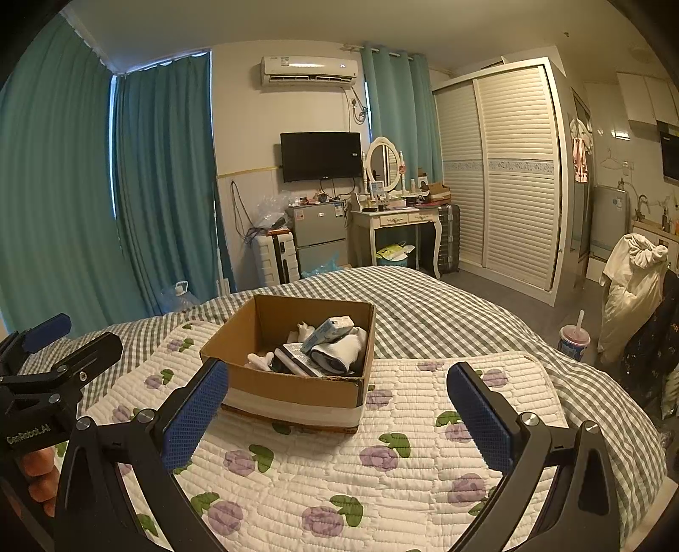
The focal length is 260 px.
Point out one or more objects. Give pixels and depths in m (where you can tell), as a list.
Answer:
- light blue pack (326, 331): 0.362 m
- drink cup (572, 339)
- brown cardboard box (293, 387): 0.281 m
- small fridge (322, 234): 1.985 m
- louvred wardrobe (504, 178): 1.837 m
- dressing table (399, 221): 2.125 m

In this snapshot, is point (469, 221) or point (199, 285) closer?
point (199, 285)

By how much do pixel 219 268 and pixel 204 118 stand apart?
4.442 ft

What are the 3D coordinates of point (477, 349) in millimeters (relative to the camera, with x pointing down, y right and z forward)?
(119, 257, 426)

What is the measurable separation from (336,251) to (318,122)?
3.960 feet

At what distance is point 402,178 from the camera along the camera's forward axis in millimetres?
2392

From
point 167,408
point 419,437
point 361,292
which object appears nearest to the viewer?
point 167,408

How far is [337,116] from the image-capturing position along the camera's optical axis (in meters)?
2.066

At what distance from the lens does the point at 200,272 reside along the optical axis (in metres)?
2.072

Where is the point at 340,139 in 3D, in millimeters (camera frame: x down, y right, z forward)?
(-1291, 14, 2080)

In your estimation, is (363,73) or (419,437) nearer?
(419,437)

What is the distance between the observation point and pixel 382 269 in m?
0.821

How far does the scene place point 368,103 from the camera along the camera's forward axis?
209.4 cm

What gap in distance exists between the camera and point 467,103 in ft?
6.210

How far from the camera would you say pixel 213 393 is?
3.59 inches

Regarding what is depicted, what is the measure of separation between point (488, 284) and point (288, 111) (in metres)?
2.405

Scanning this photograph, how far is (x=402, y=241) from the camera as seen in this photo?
2534 mm

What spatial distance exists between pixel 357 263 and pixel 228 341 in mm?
1957
